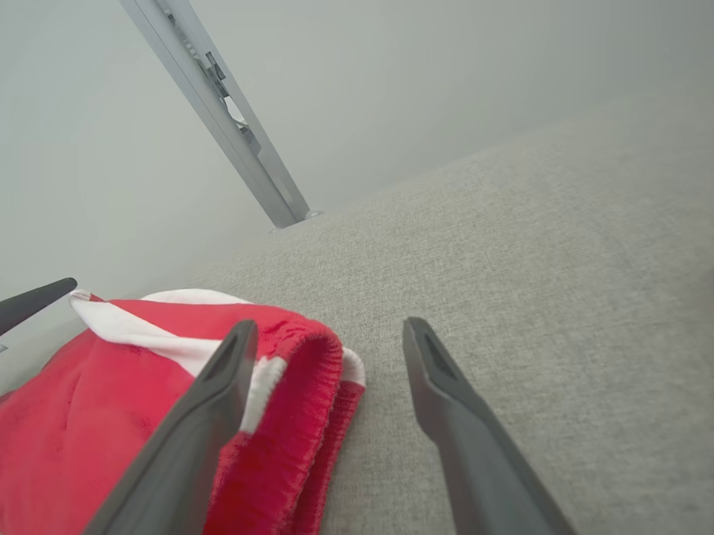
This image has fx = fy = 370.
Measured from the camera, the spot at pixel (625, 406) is 10.5 centimeters away.
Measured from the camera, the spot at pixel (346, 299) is 19.4 centimeters away.
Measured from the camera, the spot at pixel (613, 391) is 11.0 centimeters away.
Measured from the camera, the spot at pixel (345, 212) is 29.1 centimeters away.
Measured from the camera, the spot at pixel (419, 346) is 9.0 centimeters away.
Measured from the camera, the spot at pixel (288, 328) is 12.2 centimeters away.
